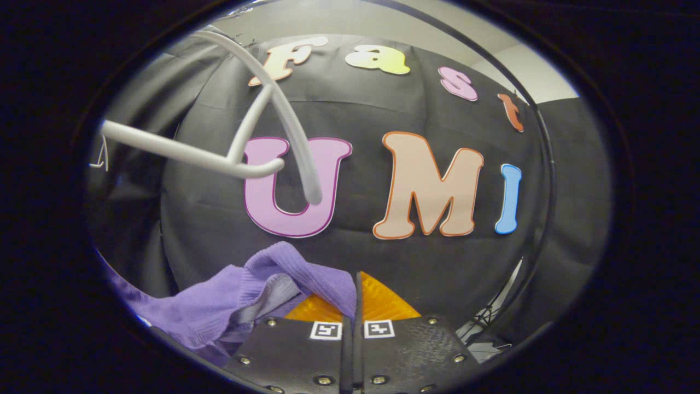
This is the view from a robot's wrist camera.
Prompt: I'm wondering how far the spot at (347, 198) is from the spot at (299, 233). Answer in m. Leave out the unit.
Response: 0.151

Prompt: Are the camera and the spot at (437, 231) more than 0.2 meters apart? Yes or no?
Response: yes

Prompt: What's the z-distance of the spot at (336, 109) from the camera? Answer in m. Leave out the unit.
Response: 0.394

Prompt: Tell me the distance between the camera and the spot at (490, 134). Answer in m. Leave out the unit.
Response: 0.436

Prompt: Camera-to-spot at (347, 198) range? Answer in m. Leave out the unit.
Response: 0.401

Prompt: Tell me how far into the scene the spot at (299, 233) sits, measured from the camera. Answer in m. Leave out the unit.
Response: 0.401

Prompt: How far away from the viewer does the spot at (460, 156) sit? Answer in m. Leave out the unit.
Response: 0.408

